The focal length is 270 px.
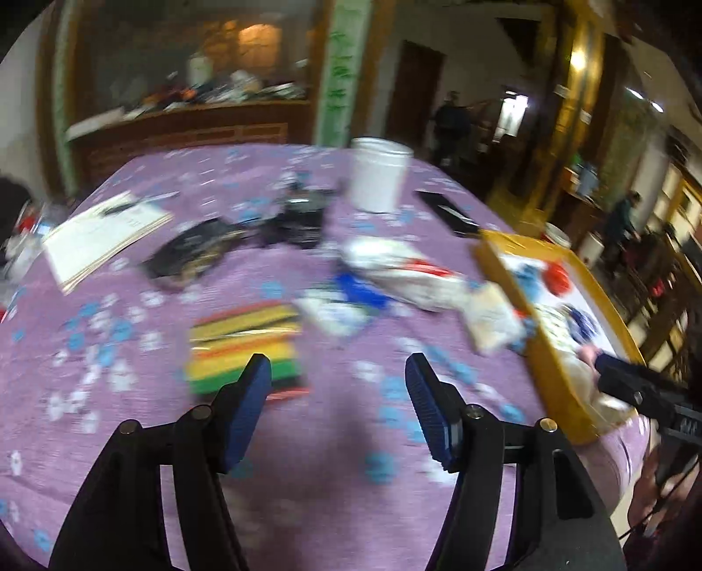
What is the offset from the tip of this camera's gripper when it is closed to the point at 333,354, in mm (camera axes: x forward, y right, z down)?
(85, -2, 19)

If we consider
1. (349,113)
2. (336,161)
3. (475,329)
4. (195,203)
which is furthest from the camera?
(349,113)

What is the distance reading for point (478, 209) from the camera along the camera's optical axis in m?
0.520

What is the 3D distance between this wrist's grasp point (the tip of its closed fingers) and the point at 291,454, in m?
0.082

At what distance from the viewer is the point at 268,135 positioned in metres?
1.029

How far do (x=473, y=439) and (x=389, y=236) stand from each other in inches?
12.91

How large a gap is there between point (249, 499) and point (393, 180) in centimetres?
41.5

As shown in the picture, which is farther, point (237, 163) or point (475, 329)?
point (237, 163)

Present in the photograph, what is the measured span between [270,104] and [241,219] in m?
0.909

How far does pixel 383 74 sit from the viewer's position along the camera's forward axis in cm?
353.9

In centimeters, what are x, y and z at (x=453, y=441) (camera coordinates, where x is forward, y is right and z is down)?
(6.3, 3.3, 4.4)

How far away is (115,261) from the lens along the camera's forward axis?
0.820ft

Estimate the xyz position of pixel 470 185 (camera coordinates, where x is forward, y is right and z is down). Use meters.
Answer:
(2.558, 1.464, -1.121)

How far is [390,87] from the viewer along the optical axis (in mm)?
3722

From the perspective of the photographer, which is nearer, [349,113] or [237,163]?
[237,163]

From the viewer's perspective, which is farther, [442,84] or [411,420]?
[442,84]

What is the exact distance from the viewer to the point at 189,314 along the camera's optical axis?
0.220 metres

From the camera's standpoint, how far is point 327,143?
1.291 m

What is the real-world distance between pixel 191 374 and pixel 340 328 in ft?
0.372

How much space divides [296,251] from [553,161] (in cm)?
222.6

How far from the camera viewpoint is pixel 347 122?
1.231 metres

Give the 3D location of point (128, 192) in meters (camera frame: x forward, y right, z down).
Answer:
(0.373, -0.390, -0.178)

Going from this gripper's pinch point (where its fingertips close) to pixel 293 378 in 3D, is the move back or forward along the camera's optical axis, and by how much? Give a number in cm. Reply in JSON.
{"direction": "forward", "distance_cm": 5.0}

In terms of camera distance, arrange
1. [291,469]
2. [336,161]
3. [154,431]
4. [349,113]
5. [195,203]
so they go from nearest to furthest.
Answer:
[154,431], [291,469], [195,203], [336,161], [349,113]

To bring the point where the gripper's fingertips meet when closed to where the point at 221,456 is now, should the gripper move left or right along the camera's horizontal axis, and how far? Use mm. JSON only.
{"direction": "left", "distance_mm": 31}

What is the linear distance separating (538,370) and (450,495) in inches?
6.19

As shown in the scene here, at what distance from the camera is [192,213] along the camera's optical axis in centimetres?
34.2
